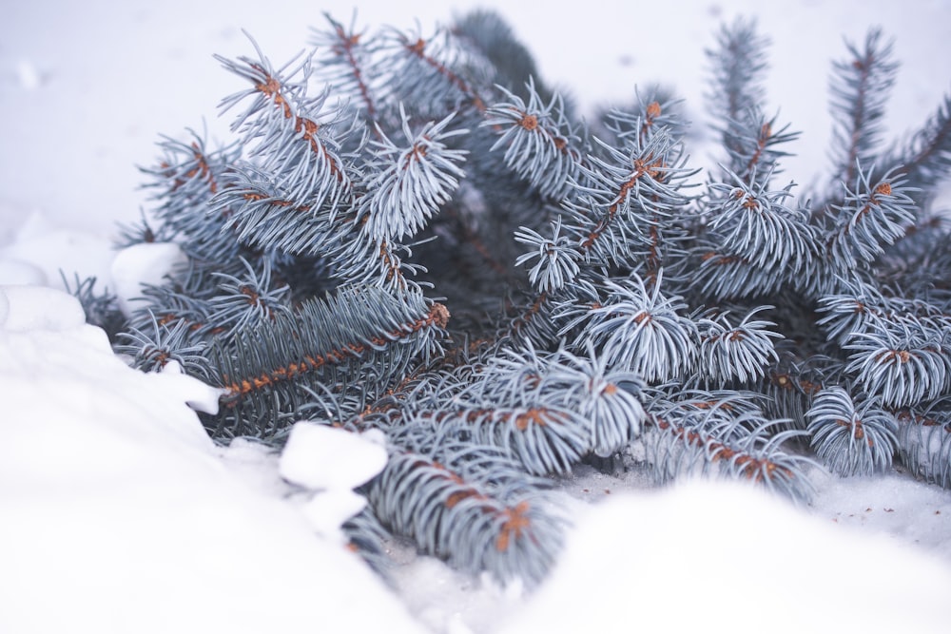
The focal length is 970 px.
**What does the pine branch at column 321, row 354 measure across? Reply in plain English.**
Maybe 4.1 centimeters.

